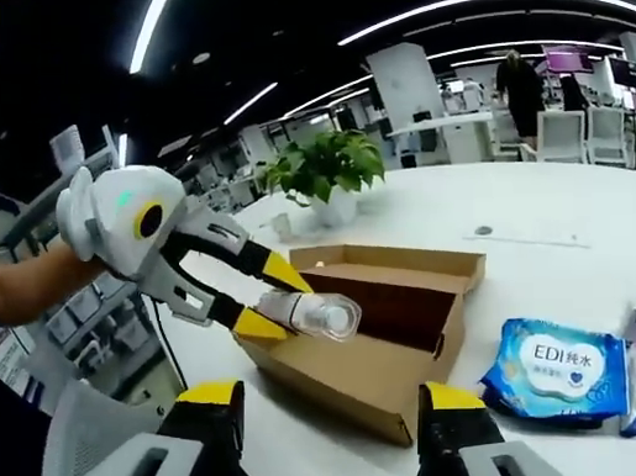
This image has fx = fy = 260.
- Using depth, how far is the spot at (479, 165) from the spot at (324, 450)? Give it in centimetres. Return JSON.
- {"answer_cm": 106.0}
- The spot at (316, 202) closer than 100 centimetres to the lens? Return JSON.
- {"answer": true}
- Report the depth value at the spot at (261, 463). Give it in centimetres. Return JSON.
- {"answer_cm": 22.4}
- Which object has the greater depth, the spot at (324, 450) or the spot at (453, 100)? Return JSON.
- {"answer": "spot at (453, 100)"}
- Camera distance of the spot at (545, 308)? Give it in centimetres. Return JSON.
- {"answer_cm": 25.2}
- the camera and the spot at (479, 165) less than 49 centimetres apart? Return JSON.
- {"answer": false}
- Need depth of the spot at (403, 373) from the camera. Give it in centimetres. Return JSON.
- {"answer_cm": 27.9}
